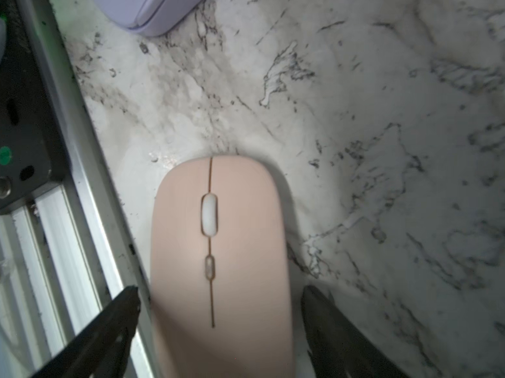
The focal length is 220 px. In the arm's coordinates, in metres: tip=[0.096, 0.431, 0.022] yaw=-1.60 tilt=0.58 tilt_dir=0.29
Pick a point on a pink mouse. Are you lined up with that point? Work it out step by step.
Pink mouse: at (221, 245)
Spot straight below the gripper: (224, 305)
Error right in the picture ≈ 0.000 m
Error up in the picture ≈ 0.026 m
Picture right, in the arm's axes = (cos(yaw), sin(yaw)) = (cos(-1.60), sin(-1.60)) = (-0.029, -1.000)
Picture up, in the arm's axes = (-sin(yaw), cos(yaw)) = (1.000, -0.029)
Move = error right · picture right + error up · picture up = 0.000 · (-0.029, -1.000) + 0.026 · (1.000, -0.029) = (0.026, -0.001) m
Goal = tip + move = (0.096, 0.431) + (0.026, -0.001) = (0.122, 0.430) m
Distance to move = √(0.026² + (-0.001)²) = 0.026 m
Lined up (within 0.02 m)? 0.026 ≥ 0.02, so no
